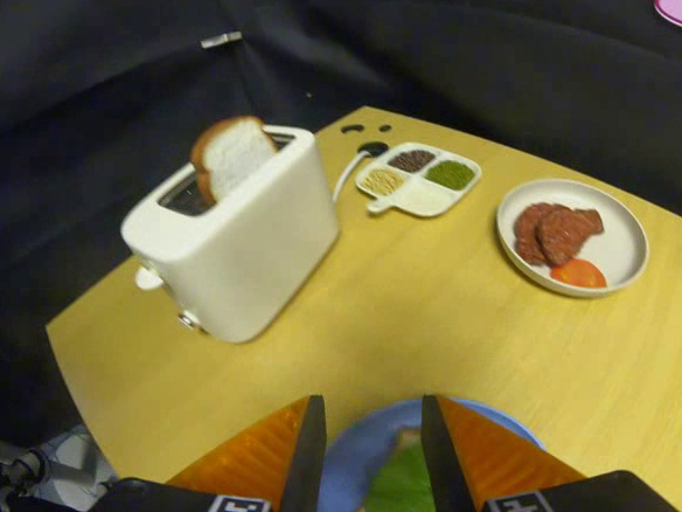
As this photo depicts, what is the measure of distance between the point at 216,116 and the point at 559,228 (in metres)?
0.840

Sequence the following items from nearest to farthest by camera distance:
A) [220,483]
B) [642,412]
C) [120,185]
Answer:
[220,483]
[642,412]
[120,185]

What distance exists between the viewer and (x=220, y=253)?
0.314 meters

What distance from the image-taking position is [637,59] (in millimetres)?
339

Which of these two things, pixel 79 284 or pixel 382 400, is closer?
pixel 382 400

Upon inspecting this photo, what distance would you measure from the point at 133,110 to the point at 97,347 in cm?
62.0

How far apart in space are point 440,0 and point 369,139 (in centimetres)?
32.6

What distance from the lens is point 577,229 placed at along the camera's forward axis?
403 mm

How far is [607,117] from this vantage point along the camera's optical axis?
44.6 cm

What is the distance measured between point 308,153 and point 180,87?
2.114 ft

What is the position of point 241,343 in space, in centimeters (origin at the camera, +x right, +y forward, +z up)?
(-11.0, 40.0, -10.8)

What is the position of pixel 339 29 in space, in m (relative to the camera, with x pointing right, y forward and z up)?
(-0.016, 0.690, 0.556)

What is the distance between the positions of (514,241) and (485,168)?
18.8 centimetres

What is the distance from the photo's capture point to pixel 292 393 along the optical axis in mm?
348

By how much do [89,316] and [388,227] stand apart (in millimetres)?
453

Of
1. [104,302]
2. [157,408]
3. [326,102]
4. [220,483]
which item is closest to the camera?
[220,483]

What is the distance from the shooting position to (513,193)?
463mm

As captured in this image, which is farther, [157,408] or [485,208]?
[485,208]

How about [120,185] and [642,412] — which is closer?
[642,412]

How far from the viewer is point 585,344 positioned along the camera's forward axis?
322 mm

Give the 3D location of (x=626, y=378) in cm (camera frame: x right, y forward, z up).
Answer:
(27.8, 28.3, -14.1)

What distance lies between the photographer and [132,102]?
717 millimetres

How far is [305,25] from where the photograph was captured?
2.408 ft
